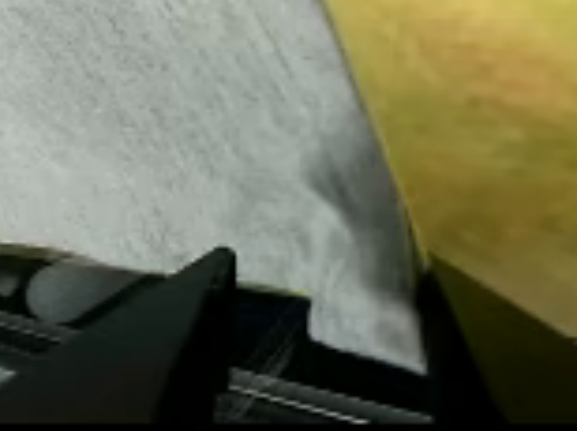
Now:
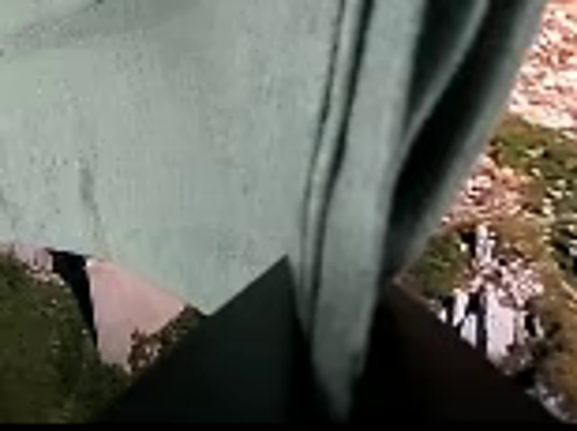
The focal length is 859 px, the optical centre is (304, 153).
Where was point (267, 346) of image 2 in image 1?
on the gripper
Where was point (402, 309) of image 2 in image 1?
on the gripper
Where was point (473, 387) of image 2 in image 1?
on the gripper
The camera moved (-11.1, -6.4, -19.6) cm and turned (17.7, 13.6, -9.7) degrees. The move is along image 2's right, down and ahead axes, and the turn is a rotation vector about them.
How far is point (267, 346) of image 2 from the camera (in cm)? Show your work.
In image 1: it moves with the camera, so can't triangulate
Estimated depth ≈ 12.0 cm
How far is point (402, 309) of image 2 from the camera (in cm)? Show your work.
In image 1: it moves with the camera, so can't triangulate
Estimated depth ≈ 13.8 cm
